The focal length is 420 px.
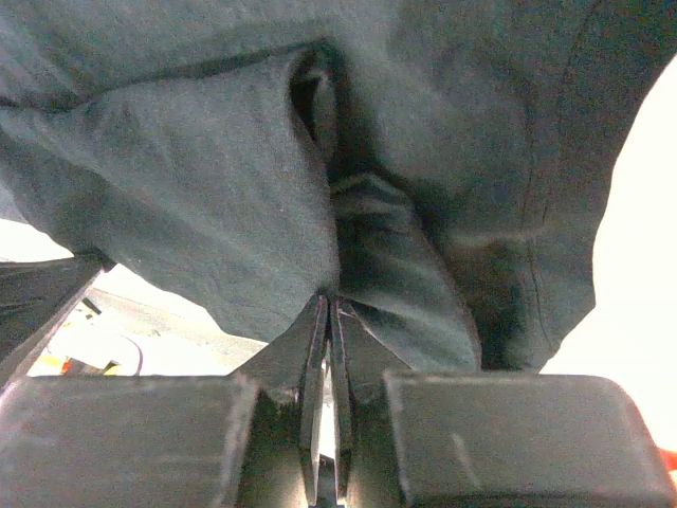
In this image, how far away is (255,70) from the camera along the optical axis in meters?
0.130

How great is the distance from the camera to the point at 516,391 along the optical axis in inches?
1.30

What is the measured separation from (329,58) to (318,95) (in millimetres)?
11

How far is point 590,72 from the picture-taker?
0.326 feet

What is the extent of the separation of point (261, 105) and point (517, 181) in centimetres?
8.1

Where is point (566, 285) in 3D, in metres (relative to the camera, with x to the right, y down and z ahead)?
(0.088, 0.012, 0.158)

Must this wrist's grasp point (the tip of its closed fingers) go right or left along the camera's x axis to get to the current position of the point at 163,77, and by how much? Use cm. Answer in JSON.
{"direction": "left", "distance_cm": 6.3}

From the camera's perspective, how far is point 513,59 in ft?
0.339

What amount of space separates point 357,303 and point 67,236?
0.638 ft

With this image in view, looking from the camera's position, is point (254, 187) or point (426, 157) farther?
point (254, 187)

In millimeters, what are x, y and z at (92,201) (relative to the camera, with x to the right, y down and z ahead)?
(-139, -29, 236)

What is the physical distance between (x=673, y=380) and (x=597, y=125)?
0.156 meters

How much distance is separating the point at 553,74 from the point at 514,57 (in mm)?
11

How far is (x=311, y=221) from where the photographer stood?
0.478 feet

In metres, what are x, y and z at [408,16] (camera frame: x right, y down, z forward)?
(0.018, -0.059, 0.103)

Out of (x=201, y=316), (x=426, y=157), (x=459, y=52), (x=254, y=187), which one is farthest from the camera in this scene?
(x=201, y=316)

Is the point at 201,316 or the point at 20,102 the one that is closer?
the point at 20,102

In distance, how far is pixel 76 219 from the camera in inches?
9.76

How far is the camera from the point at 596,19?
9.1cm

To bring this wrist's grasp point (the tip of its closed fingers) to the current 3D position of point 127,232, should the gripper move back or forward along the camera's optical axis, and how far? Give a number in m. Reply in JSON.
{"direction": "forward", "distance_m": 0.083}

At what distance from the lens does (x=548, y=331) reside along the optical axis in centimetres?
17.3

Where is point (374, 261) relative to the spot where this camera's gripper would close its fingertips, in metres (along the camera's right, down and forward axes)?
(0.018, -0.015, 0.017)

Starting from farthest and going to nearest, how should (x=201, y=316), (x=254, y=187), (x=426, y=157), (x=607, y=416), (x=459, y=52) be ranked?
1. (x=201, y=316)
2. (x=254, y=187)
3. (x=426, y=157)
4. (x=459, y=52)
5. (x=607, y=416)

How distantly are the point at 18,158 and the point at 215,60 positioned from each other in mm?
164

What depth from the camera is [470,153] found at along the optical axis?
12.3 centimetres

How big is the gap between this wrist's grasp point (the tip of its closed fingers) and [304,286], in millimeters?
26

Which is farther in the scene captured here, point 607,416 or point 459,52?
point 459,52
